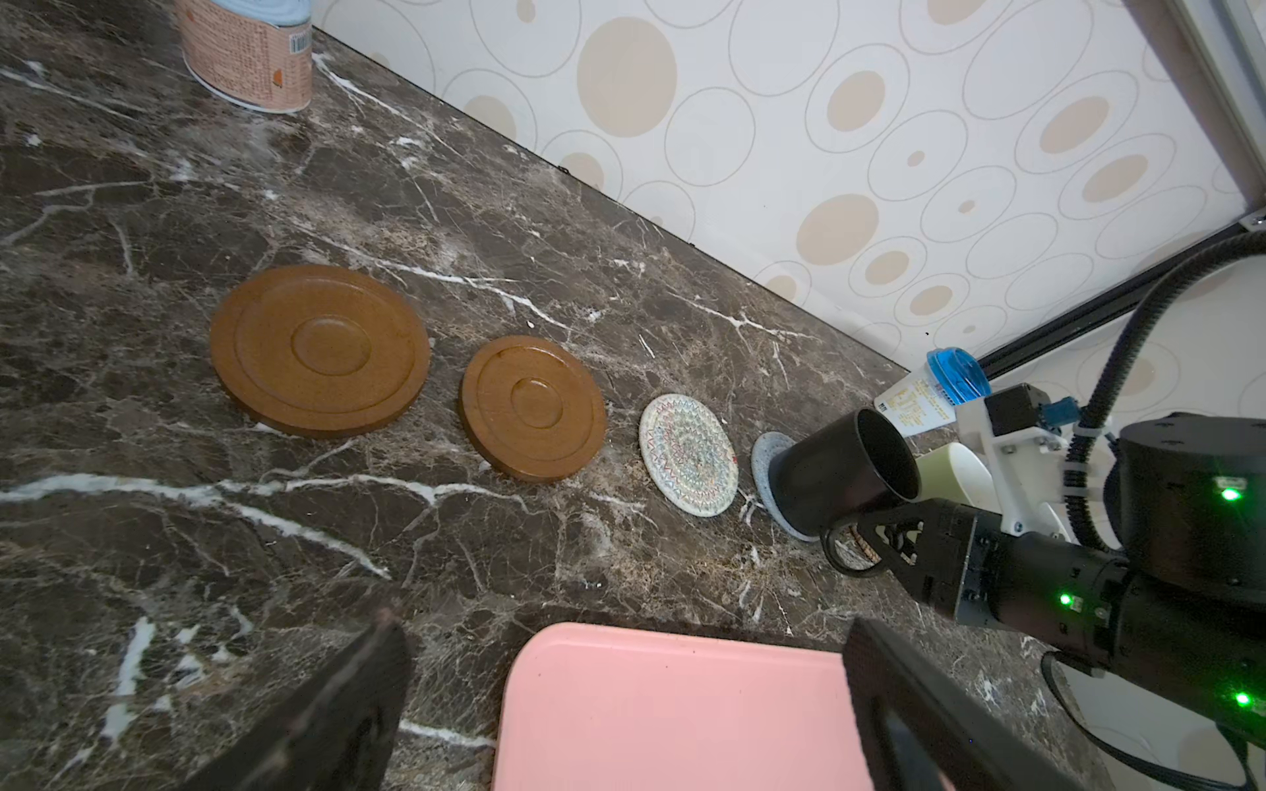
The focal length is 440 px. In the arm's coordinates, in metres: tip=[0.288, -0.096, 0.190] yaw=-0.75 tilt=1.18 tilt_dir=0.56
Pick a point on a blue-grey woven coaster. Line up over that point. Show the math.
Blue-grey woven coaster: pixel (765, 459)
Spot straight below the gripper: (437, 703)
Gap right in the picture ≈ 0.262 m
Gap up in the picture ≈ 0.196 m
Picture right, in the arm's axes = (cos(yaw), sin(yaw)) = (cos(-0.75), sin(-0.75)) = (0.732, -0.682)
Picture up, in the arm's axes = (-sin(yaw), cos(yaw)) = (0.682, 0.732)
Move = gap right × picture right + gap up × picture up = 0.262 × (0.732, -0.682) + 0.196 × (0.682, 0.732) = (0.325, -0.035) m
Goal = tip + move = (0.288, -0.096) + (0.325, -0.035) = (0.613, -0.131) m
Length of the move = √(0.325² + (-0.035)²) = 0.327 m
Lined up to begin with (within 0.02 m)? 0.327 ≥ 0.02, so no
